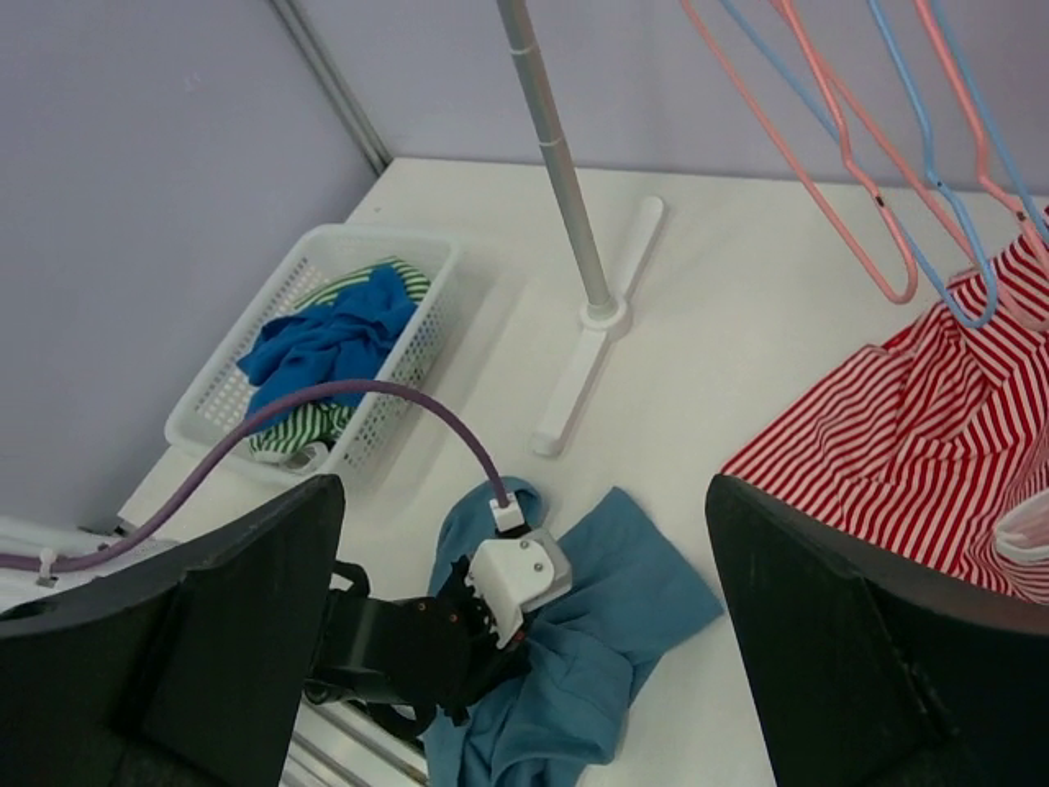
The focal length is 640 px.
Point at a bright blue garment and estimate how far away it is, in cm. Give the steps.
Location: (345, 340)
Edges: (253, 383), (413, 304)
Span in pixels = √((413 - 253)² + (383 - 304)²) = 178 px
Real span ≈ 19.7 cm
Distance from the camera = focal length × real span / span in pixels = 640 × 19.7 / 178 = 70.8 cm
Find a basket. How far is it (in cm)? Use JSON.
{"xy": [330, 253], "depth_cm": 86.8}
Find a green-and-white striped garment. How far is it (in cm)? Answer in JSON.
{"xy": [318, 422], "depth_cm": 69.7}
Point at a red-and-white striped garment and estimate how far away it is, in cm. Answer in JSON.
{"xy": [920, 441], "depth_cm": 54.2}
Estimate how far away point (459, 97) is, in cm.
92.2
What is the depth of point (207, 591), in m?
0.086
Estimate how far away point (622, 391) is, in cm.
69.0
